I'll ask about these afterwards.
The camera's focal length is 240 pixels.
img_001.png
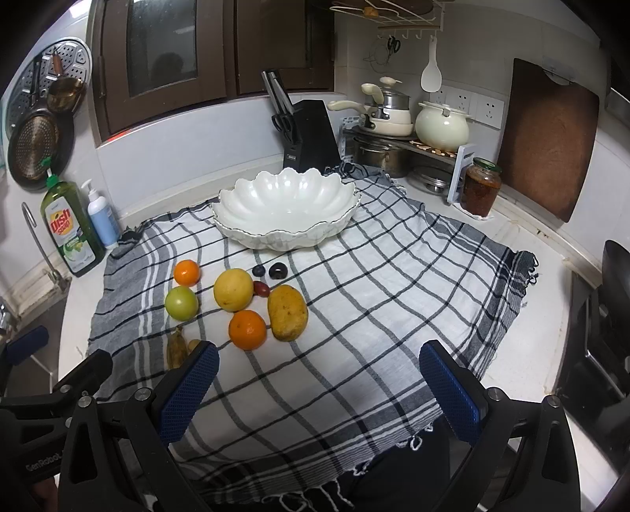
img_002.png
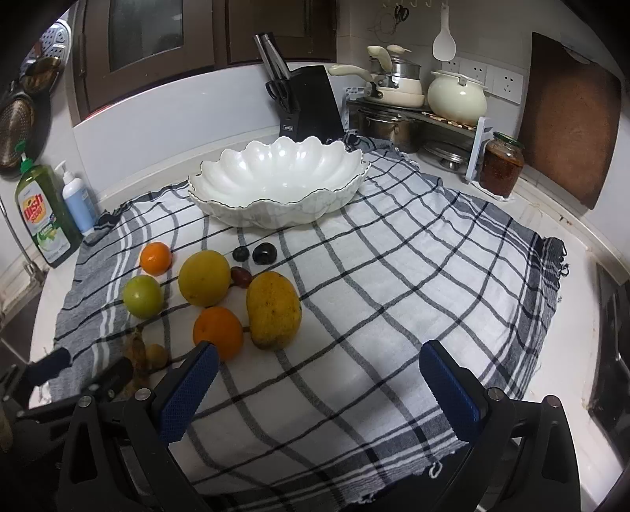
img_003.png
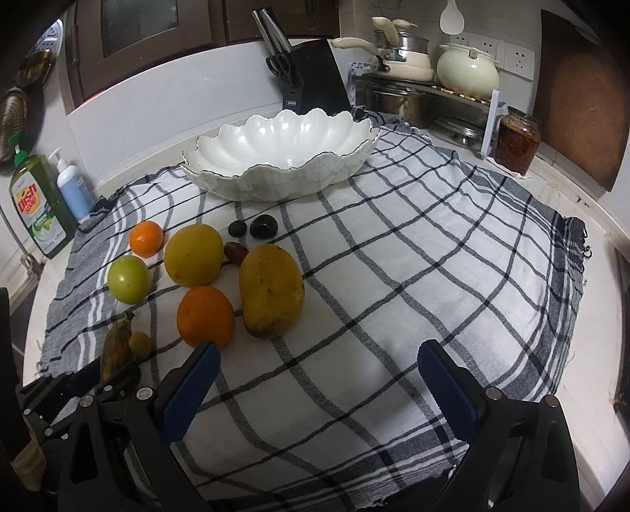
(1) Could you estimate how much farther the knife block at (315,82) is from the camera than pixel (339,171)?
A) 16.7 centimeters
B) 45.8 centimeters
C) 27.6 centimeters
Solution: A
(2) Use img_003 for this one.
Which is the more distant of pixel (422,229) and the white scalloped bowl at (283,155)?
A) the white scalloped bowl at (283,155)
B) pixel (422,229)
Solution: A
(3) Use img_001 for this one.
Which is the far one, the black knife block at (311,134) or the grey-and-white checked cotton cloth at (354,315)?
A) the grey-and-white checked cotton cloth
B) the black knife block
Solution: B
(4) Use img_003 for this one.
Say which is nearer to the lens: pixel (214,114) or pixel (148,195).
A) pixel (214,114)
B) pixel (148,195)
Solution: B
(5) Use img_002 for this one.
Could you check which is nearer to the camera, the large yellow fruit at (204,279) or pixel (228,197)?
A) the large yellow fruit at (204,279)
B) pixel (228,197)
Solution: A
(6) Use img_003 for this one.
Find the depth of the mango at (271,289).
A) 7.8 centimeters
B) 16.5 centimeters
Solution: B
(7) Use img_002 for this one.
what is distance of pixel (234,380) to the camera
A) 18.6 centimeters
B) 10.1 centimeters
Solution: A
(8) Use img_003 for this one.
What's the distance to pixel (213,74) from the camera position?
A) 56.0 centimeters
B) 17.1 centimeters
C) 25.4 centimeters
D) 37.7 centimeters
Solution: D
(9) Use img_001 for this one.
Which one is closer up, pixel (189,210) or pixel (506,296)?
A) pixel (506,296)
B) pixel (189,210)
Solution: A
